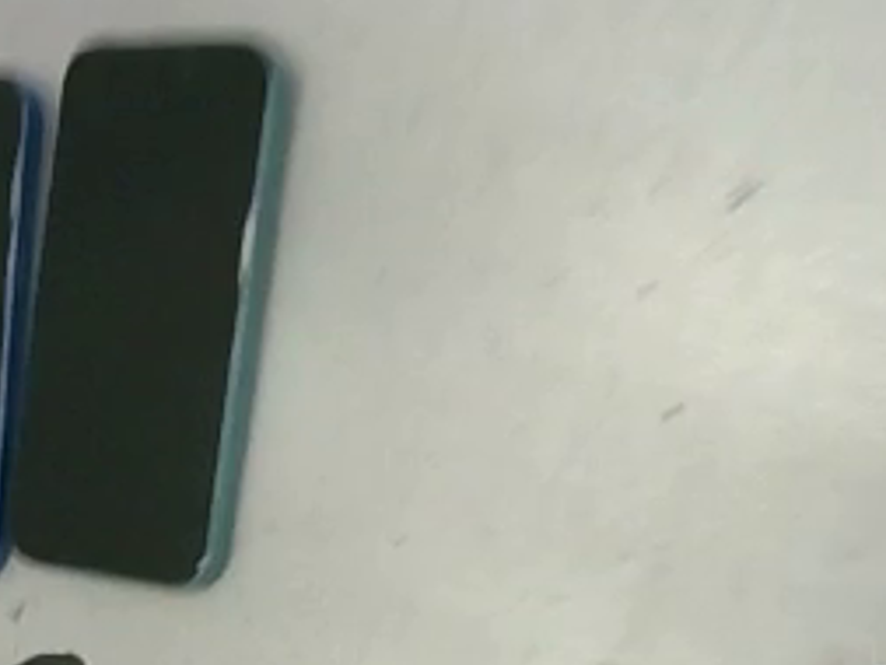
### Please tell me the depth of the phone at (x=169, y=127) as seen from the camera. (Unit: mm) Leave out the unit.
368

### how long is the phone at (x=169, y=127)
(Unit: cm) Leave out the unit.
14.1

